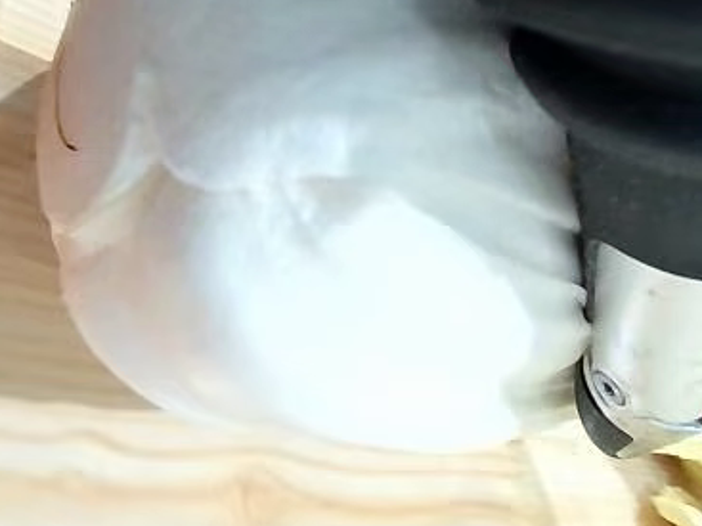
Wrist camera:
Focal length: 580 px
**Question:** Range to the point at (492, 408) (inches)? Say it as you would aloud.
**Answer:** Four inches

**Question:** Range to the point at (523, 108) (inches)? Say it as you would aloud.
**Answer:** Three inches

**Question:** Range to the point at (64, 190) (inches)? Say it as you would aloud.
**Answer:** Four inches

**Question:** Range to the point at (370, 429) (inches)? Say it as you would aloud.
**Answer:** Four inches

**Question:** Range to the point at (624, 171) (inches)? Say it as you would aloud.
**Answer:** Three inches

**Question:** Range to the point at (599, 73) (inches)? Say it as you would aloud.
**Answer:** Three inches

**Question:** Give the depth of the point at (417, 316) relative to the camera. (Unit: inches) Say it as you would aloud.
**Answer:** Four inches

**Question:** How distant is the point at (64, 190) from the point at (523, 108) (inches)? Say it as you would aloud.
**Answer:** Three inches

